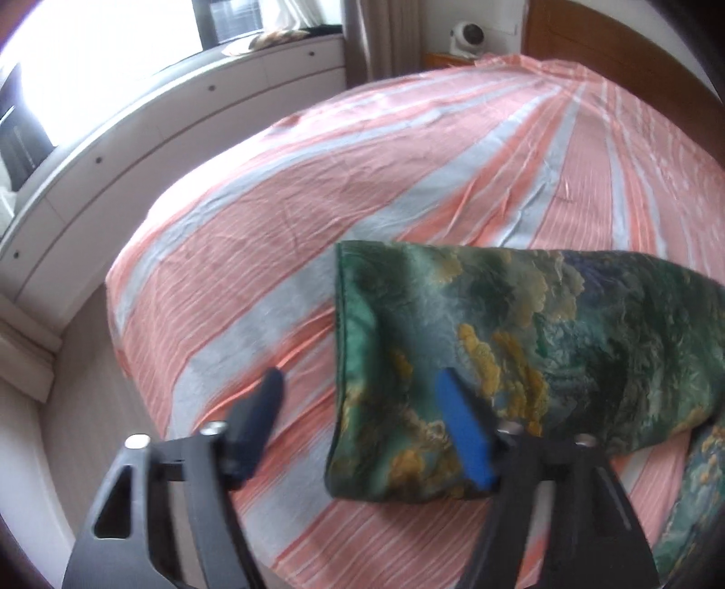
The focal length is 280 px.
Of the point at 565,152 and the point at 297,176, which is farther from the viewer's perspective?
the point at 565,152

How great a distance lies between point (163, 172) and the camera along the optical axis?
97.1cm

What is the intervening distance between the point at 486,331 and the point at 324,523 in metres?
0.116

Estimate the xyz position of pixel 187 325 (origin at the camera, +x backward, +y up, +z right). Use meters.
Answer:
(-0.148, -0.016, -0.105)

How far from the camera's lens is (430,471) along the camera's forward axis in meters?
0.089

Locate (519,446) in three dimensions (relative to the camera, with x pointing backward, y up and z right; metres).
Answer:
(-0.063, -0.042, 0.046)

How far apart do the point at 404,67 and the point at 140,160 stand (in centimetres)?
164.9

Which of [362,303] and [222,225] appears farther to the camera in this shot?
[222,225]

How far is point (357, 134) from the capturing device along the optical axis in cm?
26.6

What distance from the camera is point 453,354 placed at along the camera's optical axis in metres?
0.113

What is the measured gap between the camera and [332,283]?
0.155m

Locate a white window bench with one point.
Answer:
(158, 118)

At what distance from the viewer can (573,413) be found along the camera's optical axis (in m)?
0.087

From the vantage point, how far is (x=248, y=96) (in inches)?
40.94

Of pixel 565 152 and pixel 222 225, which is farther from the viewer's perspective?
pixel 565 152

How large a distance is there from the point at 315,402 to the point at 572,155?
1.410 ft

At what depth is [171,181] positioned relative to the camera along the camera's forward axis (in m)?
1.026

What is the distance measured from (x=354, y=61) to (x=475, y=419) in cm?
184.0
